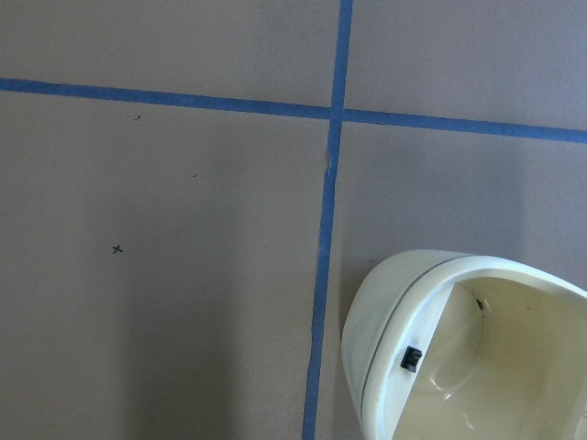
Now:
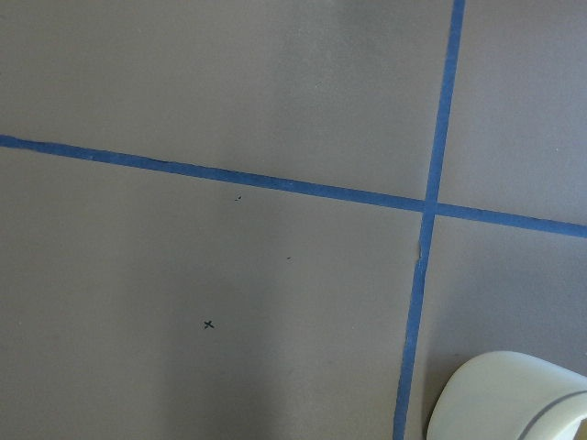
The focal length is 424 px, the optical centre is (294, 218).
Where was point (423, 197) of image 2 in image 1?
[328, 104]
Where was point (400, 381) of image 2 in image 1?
[316, 291]
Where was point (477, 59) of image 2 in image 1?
out of view
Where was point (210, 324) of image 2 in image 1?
[119, 248]
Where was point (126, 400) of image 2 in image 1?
[39, 330]
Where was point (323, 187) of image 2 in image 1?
[225, 100]
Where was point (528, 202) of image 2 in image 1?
[436, 102]
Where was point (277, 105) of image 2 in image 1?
[171, 18]
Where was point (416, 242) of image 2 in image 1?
[324, 151]
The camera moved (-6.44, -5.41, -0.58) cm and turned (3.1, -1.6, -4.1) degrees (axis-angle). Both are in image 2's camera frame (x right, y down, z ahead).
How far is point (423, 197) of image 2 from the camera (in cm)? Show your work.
Same point in image 1: (328, 104)
Lens distortion: small
Corrected for the turn = (328, 104) rotated by (-3.1, 1.6, 4.1) degrees = (347, 131)
Disparity in x = 347 − 423 = -76 px
Pixels from centre = 347 − 294 = 53 px
Depth = (focal length × move right − pixels from centre × move ahead) ÷ disparity = (424 × (-6.44) − 53 × (-0.58)) ÷ (-76) = (-2730.56 − (-30.74)) ÷ (-76) = -2699.82 ÷ (-76) = 35.5 cm
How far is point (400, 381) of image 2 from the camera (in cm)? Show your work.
Same point in image 1: (316, 291)
Lens distortion: small
Corrected for the turn = (316, 291) rotated by (-3.1, 1.6, 4.1) degrees = (322, 317)
Disparity in x = 322 − 400 = -78 px
Pixels from centre = 322 − 294 = 28 px
Depth = (focal length × move right − pixels from centre × move ahead) ÷ disparity = (424 × (-6.44) − 28 × (-0.58)) ÷ (-78) = (-2730.56 − (-16.24)) ÷ (-78) = -2714.32 ÷ (-78) = 34.8 cm
